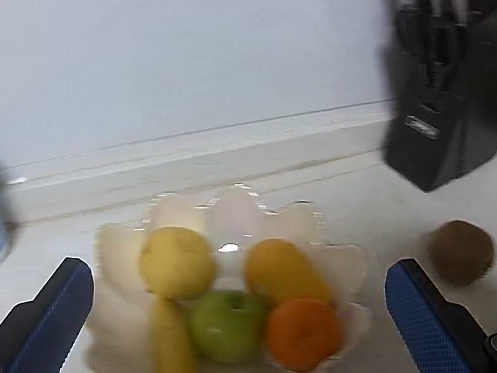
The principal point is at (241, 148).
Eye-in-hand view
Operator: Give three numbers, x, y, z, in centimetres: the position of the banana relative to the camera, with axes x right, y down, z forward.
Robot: (-4.1, 12.3, 22.2)
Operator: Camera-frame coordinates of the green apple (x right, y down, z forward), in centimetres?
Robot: (-0.6, 10.6, 22.7)
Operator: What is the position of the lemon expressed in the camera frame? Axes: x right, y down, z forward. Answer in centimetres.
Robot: (-4.2, 7.5, 26.3)
